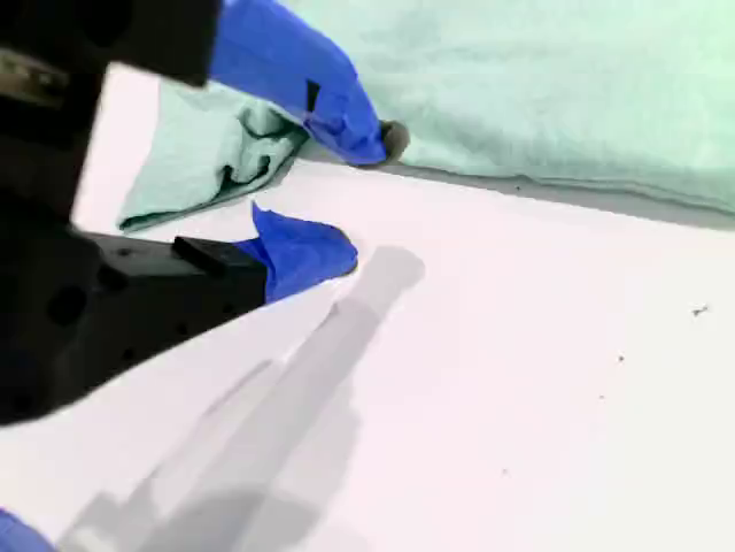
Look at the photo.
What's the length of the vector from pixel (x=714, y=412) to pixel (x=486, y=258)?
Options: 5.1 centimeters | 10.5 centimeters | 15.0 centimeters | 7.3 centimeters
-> 5.1 centimeters
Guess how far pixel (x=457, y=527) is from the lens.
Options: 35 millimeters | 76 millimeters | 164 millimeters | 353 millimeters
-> 76 millimeters
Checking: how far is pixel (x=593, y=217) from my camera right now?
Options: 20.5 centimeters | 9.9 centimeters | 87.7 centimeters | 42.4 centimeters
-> 9.9 centimeters
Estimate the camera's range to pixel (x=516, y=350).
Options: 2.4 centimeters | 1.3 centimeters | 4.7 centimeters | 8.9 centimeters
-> 8.9 centimeters
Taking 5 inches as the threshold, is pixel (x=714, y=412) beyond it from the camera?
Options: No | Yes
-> No
